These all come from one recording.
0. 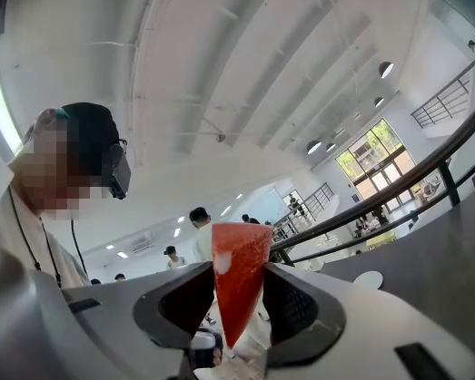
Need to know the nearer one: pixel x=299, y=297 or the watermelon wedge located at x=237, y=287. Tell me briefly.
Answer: pixel x=299, y=297
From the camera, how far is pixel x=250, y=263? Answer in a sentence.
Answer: The depth is 87 mm.
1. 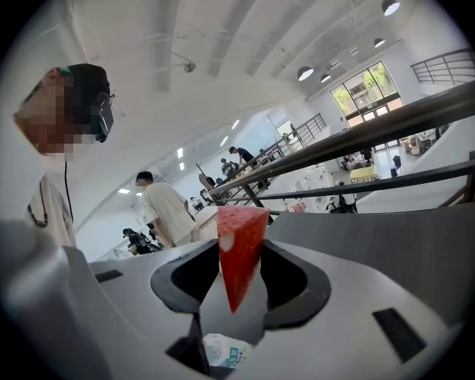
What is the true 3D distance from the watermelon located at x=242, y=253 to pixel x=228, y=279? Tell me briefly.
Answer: approx 25 mm
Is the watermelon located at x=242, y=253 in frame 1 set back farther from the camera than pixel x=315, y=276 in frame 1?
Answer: yes
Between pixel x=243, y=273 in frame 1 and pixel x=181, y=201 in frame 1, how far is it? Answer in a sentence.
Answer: The distance is about 1276 mm.
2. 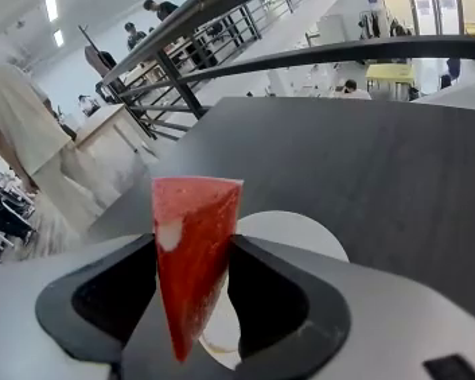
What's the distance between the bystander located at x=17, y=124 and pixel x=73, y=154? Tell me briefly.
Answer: Around 343 mm.
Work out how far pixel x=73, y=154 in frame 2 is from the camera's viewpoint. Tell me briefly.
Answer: Close to 893 mm.
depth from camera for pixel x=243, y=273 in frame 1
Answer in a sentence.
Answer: Its depth is about 84 mm.
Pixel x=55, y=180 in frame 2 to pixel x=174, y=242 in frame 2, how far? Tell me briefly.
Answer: About 1189 mm.
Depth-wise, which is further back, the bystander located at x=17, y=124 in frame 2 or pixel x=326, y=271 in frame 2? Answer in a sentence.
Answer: My answer is the bystander located at x=17, y=124 in frame 2.
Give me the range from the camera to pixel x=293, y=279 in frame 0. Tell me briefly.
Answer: Roughly 69 mm.
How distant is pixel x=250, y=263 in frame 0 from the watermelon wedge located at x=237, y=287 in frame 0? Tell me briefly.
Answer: Best guess: 20 mm.
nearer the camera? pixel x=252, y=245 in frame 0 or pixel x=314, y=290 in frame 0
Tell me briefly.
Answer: Pixel x=314, y=290 in frame 0.
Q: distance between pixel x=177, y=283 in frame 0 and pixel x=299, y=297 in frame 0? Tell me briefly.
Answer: roughly 67 mm
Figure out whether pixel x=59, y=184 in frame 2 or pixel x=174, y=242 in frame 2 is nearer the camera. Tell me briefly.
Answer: Going with pixel x=174, y=242 in frame 2.
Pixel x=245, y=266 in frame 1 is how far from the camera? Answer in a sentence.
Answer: It's roughly 85 mm from the lens.
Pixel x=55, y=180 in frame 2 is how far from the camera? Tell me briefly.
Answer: 833 mm, roughly.
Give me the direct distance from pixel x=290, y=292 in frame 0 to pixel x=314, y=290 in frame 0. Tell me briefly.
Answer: 15 mm
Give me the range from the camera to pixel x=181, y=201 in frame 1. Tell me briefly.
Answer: Around 1199 mm.
